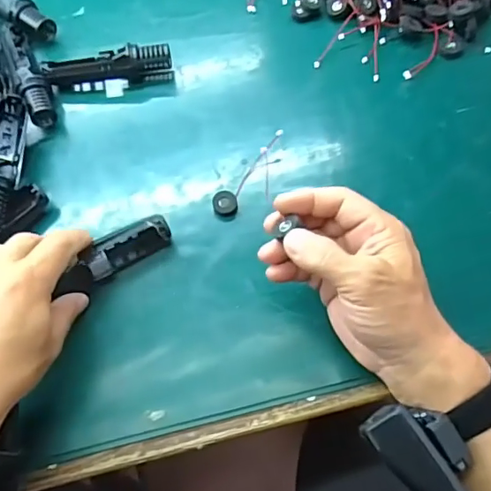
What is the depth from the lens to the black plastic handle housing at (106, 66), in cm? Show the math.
Edges: (50, 85), (172, 59)
Actual size parallel to the image plane: about 11.7 cm
Apparent size = sqrt((172 - 50)^2 + (85 - 59)^2) = 125 px
Focal length: about 510 px
Depth = focal length * actual size / apparent size = 510 * 11.7 / 125 = 47.7 cm
